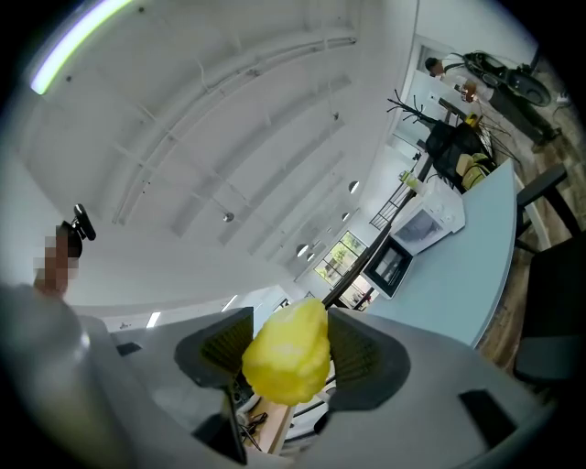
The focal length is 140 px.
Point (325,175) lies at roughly 15.5 ft from the camera.
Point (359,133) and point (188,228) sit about 18.2 ft from each other.
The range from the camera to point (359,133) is 12.1 ft.
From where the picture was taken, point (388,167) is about 13.3 ft away.
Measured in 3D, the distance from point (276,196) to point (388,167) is 13.5 ft.
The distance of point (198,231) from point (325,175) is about 14.4 ft.
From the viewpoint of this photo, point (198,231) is 8.7 ft away.
